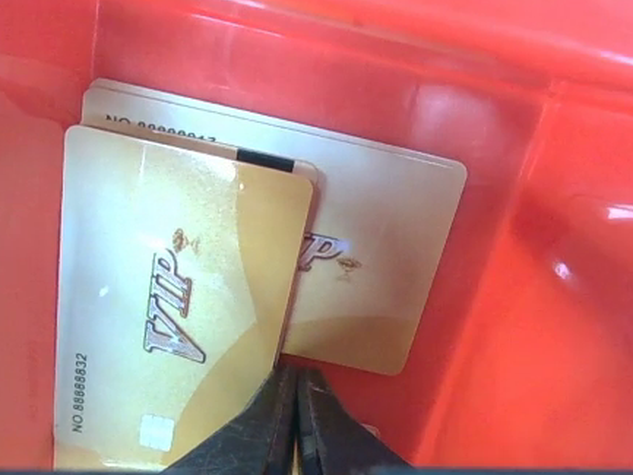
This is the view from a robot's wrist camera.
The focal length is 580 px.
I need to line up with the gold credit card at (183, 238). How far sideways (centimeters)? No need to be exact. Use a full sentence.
The TCP must translate sideways to align with the gold credit card at (183, 238), by 3 centimeters to the left.

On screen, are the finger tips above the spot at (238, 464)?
Yes.

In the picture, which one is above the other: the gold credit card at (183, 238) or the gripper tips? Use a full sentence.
In the picture, the gold credit card at (183, 238) is above the gripper tips.

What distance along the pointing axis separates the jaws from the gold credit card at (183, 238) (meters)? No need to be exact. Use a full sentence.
The fingertips would draw even with the gold credit card at (183, 238) after a forward move of 0.02 meters.

